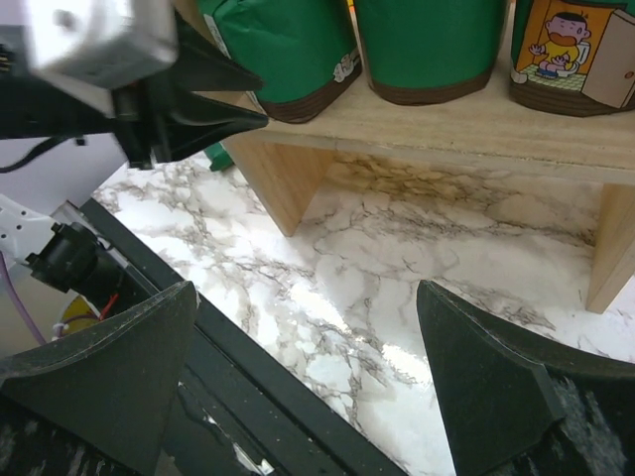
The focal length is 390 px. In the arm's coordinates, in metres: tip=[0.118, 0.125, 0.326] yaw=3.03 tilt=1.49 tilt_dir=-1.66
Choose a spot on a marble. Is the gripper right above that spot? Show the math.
Marble: at (322, 297)
Going straight down, the gripper lands at: (406, 428)
Gap right in the image ~ -0.086 m
Gap up in the image ~ 0.161 m
Image right, in the arm's axes = (cos(yaw), sin(yaw)) = (cos(3.03), sin(3.03)) = (-0.994, 0.111)
Image up, in the arm's axes = (-sin(yaw), cos(yaw)) = (-0.111, -0.994)
Move = gap right * image right + gap up * image up = -0.086 * (-0.994, 0.111) + 0.161 * (-0.111, -0.994) = (0.068, -0.170) m
Goal = tip + move = (0.118, 0.125) + (0.068, -0.170) = (0.186, -0.045) m
Distance to move = sqrt(0.068**2 + (-0.170)**2) = 0.183 m
Lined up (within 0.02 m)? 0.183 >= 0.02, so no
